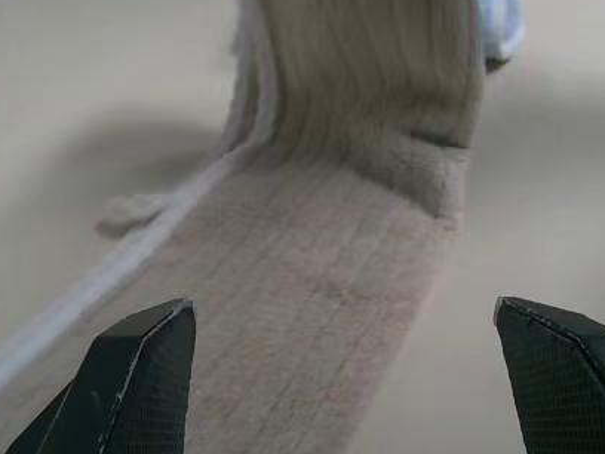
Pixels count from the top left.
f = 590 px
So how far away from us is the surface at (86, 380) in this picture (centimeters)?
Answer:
7.0 cm
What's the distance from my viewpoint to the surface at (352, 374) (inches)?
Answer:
6.5 in
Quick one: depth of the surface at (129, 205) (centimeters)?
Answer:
23.6 cm
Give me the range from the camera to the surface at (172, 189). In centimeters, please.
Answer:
24.5 cm
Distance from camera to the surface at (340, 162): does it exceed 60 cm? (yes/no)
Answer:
no
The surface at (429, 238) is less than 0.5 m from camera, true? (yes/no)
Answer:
yes
